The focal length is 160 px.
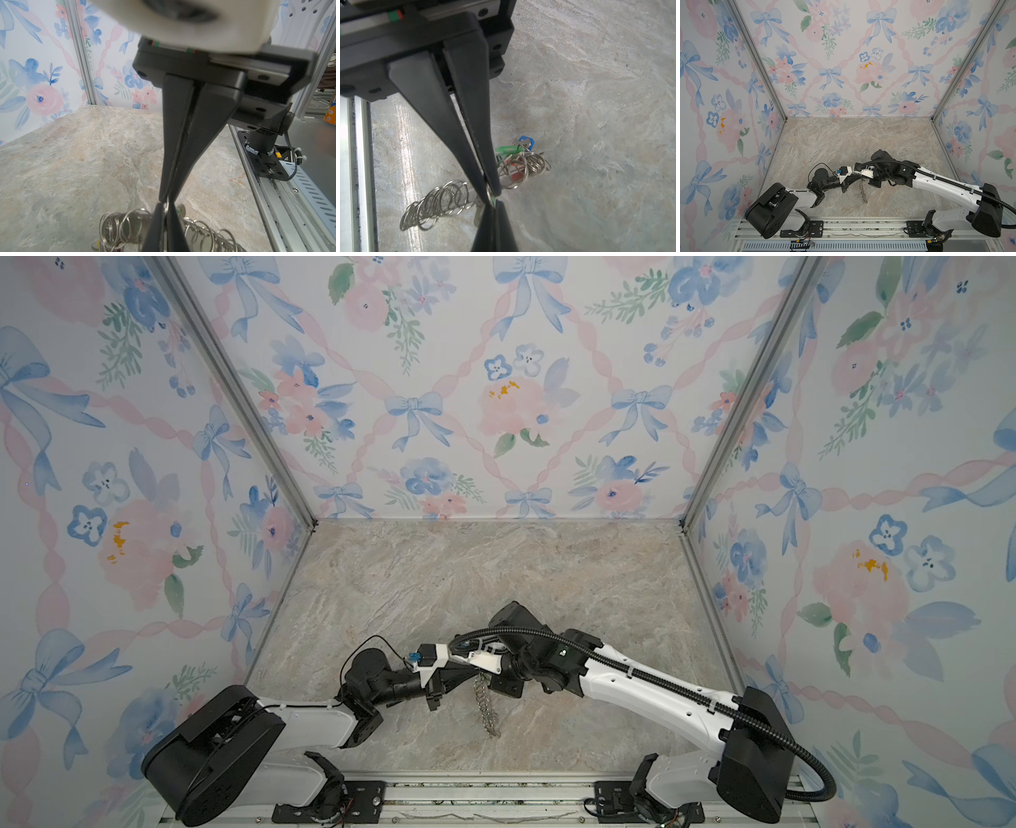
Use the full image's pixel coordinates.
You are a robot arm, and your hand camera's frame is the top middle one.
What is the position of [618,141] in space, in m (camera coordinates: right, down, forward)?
(0.197, 0.026, 0.308)

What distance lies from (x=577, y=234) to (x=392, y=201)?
0.912ft

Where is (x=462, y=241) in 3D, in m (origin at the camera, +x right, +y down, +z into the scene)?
(-0.064, 0.151, 0.223)

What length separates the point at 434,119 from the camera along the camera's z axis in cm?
7.1

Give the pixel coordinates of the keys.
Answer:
(506, 150)

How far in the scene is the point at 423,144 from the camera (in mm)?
230

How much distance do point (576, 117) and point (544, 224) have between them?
0.575ft

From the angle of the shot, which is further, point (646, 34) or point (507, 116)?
point (646, 34)

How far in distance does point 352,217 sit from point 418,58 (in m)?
0.257

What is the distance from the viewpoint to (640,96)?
338 mm

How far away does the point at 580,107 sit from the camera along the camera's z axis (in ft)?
0.993

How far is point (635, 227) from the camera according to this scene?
0.288m

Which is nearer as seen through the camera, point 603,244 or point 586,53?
point 603,244

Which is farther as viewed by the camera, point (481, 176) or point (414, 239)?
point (414, 239)

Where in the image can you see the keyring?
[437, 203]

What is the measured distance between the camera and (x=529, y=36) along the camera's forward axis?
0.996ft

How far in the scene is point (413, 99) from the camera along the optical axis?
0.066 meters

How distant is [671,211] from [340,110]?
560 mm

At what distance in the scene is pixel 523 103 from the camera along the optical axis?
0.278 meters
